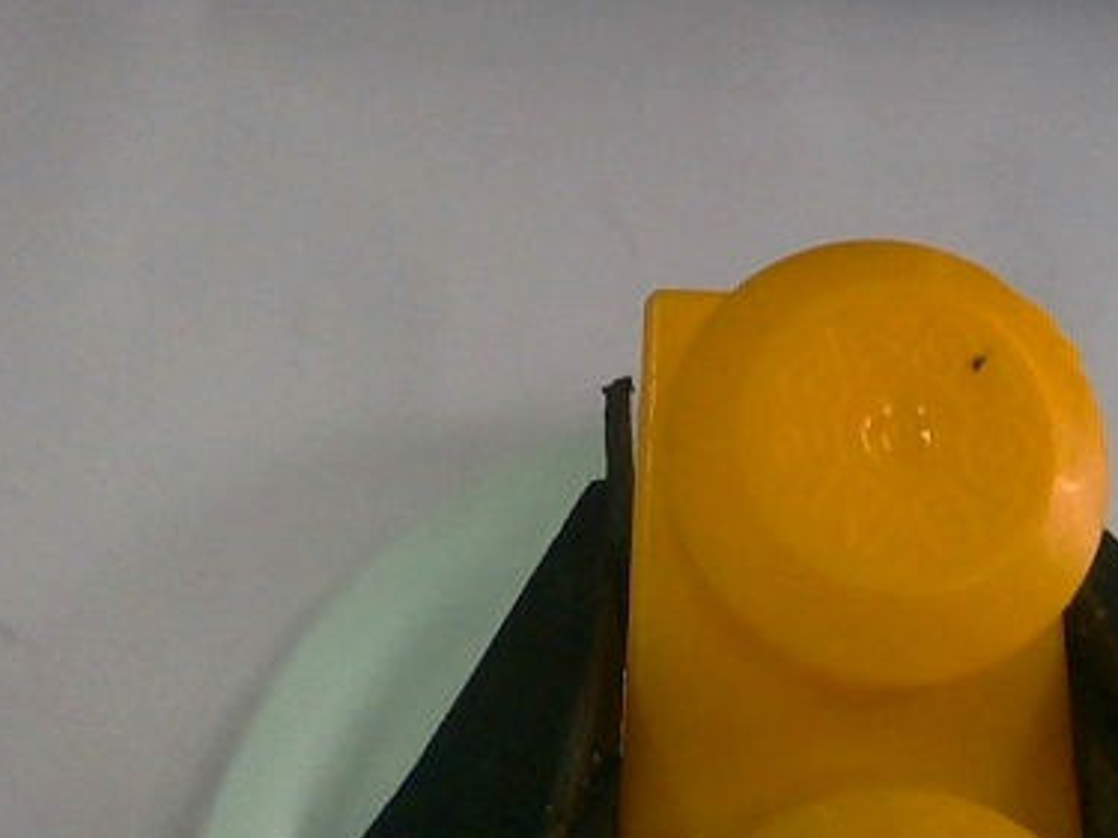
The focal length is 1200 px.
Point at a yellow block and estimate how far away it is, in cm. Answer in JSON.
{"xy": [875, 469], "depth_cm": 7.1}
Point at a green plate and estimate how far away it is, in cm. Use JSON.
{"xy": [371, 678], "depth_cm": 20.9}
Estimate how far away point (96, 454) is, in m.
0.239
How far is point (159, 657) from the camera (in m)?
0.217
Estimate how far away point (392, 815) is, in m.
0.065
